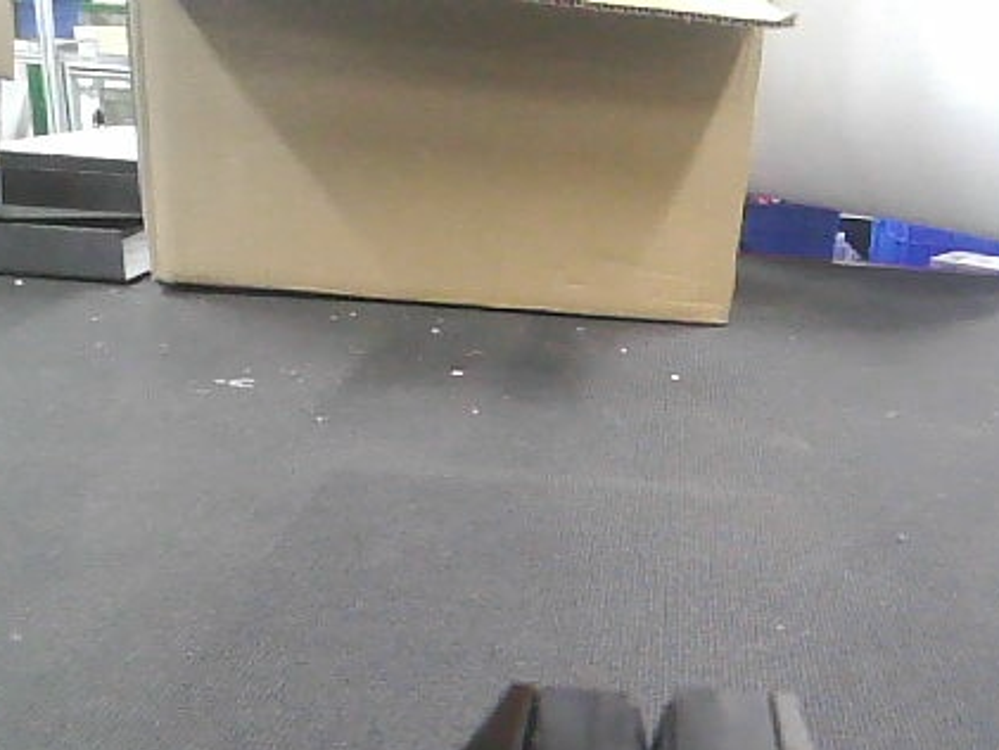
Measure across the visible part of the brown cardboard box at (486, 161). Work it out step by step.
Actual size ~ 44.7 cm
Edges: (143, 161), (748, 161)
Apparent size = 748 - 143 = 605 px
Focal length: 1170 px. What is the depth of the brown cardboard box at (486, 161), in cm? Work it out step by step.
Distance = focal length * actual size / apparent size = 1170 * 44.7 / 605 = 86.4 cm
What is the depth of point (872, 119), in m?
1.053
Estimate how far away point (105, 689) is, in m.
0.379
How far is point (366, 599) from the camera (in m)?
0.454
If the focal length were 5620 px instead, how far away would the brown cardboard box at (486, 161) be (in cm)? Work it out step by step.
Distance = focal length * actual size / apparent size = 5620 * 44.7 / 605 = 415.2 cm
